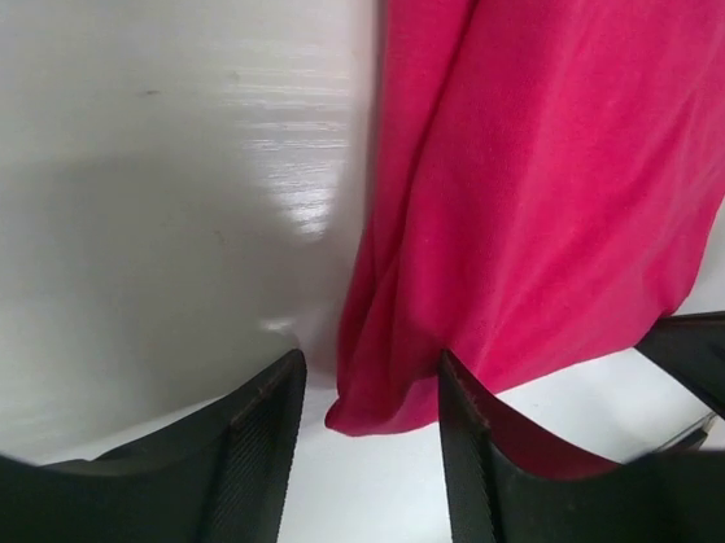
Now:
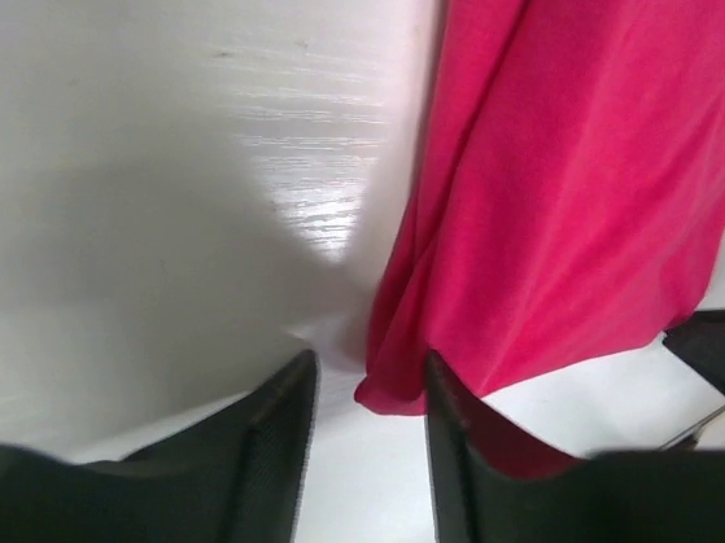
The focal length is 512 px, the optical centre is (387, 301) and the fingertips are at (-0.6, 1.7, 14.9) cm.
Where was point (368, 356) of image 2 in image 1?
[338, 374]
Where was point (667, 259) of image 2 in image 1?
[649, 263]
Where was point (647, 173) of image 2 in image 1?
[618, 178]
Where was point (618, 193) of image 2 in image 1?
[587, 201]
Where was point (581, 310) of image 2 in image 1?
[557, 319]
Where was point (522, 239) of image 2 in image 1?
[484, 252]
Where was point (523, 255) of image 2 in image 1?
[487, 269]
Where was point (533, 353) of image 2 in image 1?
[511, 363]
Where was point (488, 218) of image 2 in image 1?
[447, 236]
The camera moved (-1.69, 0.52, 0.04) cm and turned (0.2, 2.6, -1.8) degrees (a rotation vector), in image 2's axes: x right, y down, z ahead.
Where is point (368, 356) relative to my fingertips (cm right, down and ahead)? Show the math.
Match in image 1: (338, 374)
Lens distortion: small
With the camera's turn undone = (338, 374) rotated by (-0.2, -2.6, 1.8) degrees = (312, 374)
Parallax in x = 312 - 368 = -56 px
Pixels from centre = 312 - 387 = -75 px
Depth = (focal length * move right - pixels from centre * move ahead) / parallax = (512 * (-1.69) - (-75) * 0.04) / (-56) = (-865.28 - (-3)) / (-56) = -862.28 / (-56) = 15.4 cm
Right of the camera = (x - centre x) * depth / focal length = (368 - 387) * 15.4 / 512 = -0.6 cm
Down from the camera = (y - centre y) * depth / focal length = (356 - 301) * 15.4 / 512 = 1.7 cm
Offset = (right, down, depth) - fingertips = (-0.6, 1.7, 15.4) - (-0.6, 1.7, 14.9) = (0.0, 0.0, 0.5) cm
Between the fingers? yes
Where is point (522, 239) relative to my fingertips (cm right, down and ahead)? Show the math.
Match in image 1: (484, 252)
Lens distortion: small
With the camera's turn undone = (484, 252) rotated by (-0.2, -2.6, 1.8) degrees = (462, 257)
Parallax in x = 462 - 522 = -60 px
Pixels from centre = 462 - 387 = 75 px
Depth = (focal length * move right - pixels from centre * move ahead) / parallax = (512 * (-1.69) - 75 * 0.04) / (-60) = (-865.28 - 3) / (-60) = -868.28 / (-60) = 14.5 cm
Right of the camera = (x - centre x) * depth / focal length = (522 - 387) * 14.5 / 512 = 3.8 cm
Down from the camera = (y - centre y) * depth / focal length = (239 - 301) * 14.5 / 512 = -1.8 cm
Offset = (right, down, depth) - fingertips = (3.8, -1.8, 14.5) - (-0.6, 1.7, 14.9) = (4.4, -3.5, -0.4) cm
Between the fingers? no
